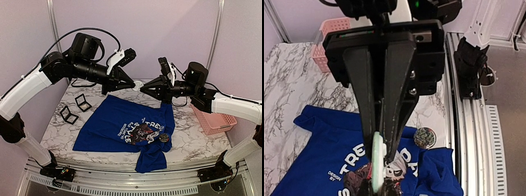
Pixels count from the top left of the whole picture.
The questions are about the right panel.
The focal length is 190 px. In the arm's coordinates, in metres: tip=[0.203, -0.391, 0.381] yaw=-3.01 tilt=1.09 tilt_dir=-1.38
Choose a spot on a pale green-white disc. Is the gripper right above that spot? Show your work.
Pale green-white disc: pixel (377, 161)
Spot straight below the gripper: (376, 187)
Offset right in the picture ≈ 0.002 m
Offset up in the picture ≈ 0.012 m
Picture right, in the arm's axes = (cos(yaw), sin(yaw)) = (cos(-3.01), sin(-3.01)) = (-0.991, -0.131)
Picture up, in the arm's axes = (-sin(yaw), cos(yaw)) = (0.131, -0.991)
Move = offset right × picture right + offset up × picture up = 0.002 × (-0.991, -0.131) + 0.012 × (0.131, -0.991) = (0.000, -0.012) m
Goal = tip + move = (0.203, -0.391) + (0.000, -0.012) = (0.203, -0.403) m
Length of the move = √(0.000² + (-0.012)²) = 0.012 m
Lined up (within 0.02 m)? 0.012 < 0.02, so yes
